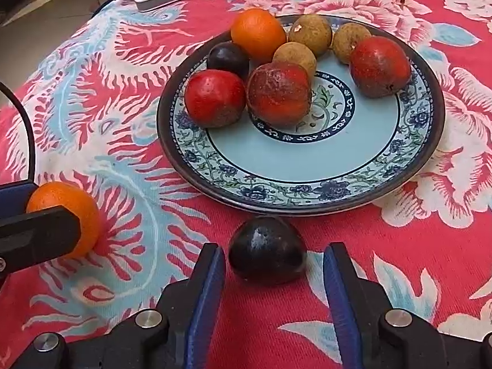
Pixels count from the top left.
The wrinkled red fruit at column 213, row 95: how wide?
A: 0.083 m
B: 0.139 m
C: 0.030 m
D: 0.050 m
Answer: C: 0.030 m
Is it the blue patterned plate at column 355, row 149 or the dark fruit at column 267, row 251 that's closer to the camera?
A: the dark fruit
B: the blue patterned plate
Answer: A: the dark fruit
